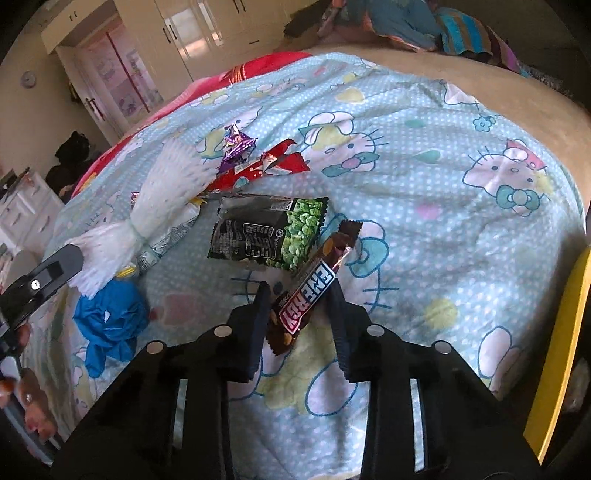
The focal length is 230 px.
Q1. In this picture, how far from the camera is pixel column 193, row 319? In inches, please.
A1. roughly 4.7 in

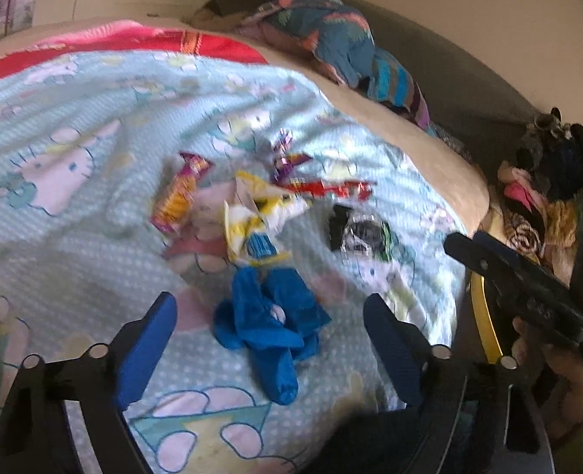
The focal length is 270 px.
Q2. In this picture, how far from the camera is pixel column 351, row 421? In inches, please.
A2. roughly 5.5 in

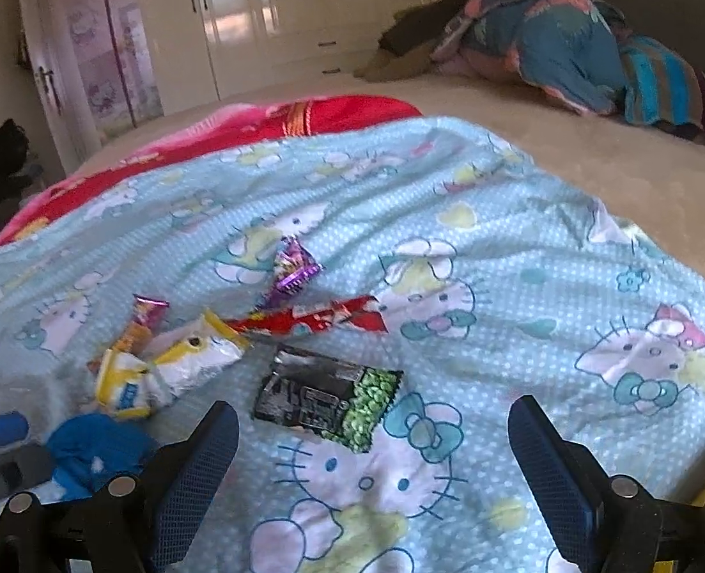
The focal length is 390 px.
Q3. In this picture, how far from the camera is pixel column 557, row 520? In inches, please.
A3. roughly 2.8 in

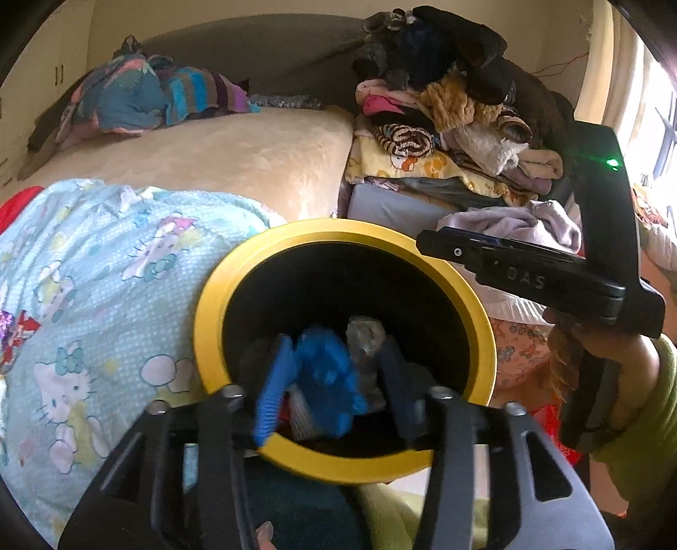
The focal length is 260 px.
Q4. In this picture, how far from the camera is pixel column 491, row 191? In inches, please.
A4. roughly 31.3 in

